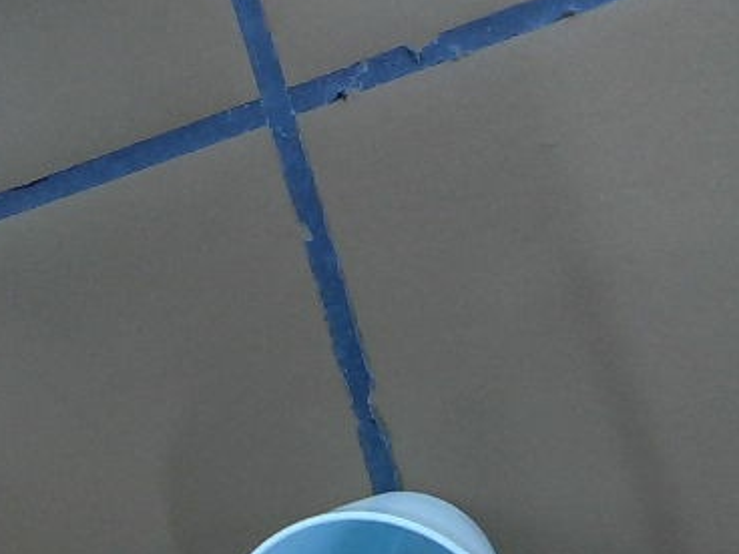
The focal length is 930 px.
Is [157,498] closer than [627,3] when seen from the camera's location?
No

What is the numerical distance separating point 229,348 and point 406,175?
8.3 cm

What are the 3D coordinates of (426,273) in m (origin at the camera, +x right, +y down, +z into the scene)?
(0.018, -0.001, 0.302)

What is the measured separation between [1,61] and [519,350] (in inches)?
8.36

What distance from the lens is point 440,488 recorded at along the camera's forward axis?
0.300m

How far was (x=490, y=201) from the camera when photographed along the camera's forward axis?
299mm

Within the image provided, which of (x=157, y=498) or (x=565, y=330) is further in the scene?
(x=157, y=498)

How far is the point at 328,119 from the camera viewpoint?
1.013ft

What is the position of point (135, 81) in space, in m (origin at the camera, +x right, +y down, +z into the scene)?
(-0.083, -0.069, 0.321)

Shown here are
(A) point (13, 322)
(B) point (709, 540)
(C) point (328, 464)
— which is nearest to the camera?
(B) point (709, 540)

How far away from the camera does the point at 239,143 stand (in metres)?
0.314

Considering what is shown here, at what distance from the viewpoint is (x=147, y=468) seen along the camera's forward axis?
0.317 m

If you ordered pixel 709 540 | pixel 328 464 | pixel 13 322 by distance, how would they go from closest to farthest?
1. pixel 709 540
2. pixel 328 464
3. pixel 13 322

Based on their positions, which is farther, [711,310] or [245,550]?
[245,550]

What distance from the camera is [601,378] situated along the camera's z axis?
0.292m

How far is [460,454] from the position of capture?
29.8 cm

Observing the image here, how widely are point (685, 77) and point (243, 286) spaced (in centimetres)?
15.5

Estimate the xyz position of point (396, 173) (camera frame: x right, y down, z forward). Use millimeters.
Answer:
(9, -34, 304)

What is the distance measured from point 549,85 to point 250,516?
0.171 m

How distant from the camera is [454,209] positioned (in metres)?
0.301

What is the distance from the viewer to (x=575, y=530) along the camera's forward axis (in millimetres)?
292

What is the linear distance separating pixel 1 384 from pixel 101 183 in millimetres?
81

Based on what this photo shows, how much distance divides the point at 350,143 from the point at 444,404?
0.296ft
